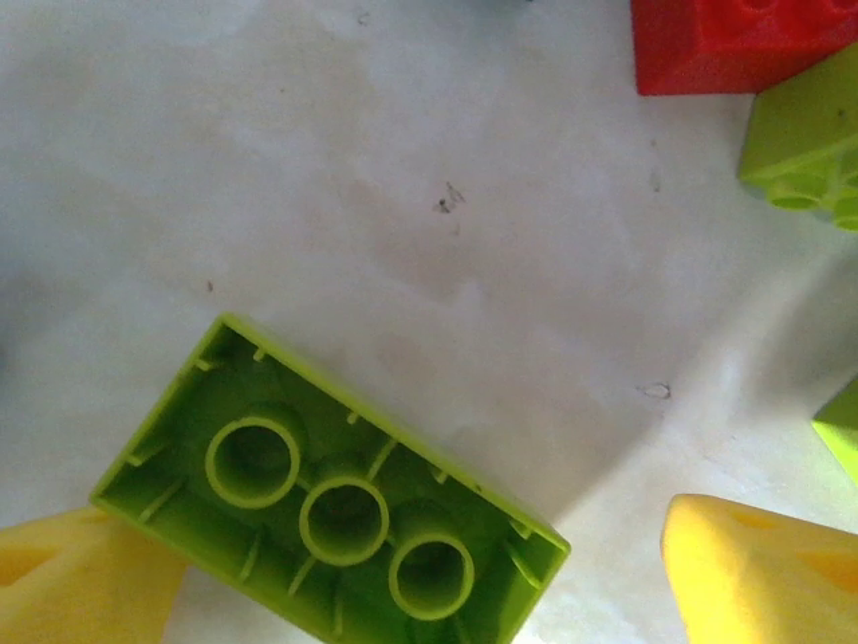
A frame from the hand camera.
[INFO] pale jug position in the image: no pale jug visible
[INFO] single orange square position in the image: no single orange square visible
